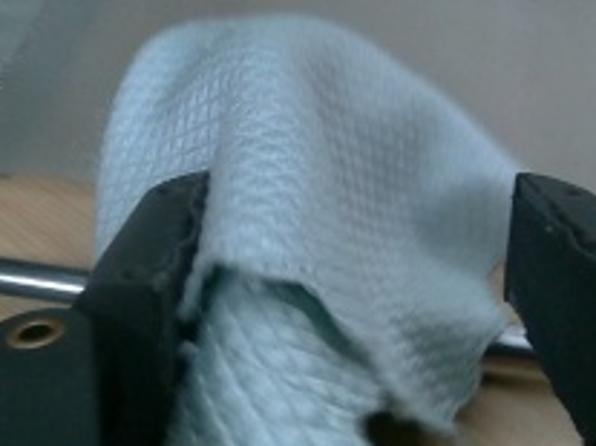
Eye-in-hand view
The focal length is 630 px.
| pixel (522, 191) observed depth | 0.09 meters |
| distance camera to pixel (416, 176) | 0.10 meters |
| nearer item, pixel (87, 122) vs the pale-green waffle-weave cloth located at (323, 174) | The pale-green waffle-weave cloth located at (323, 174) |
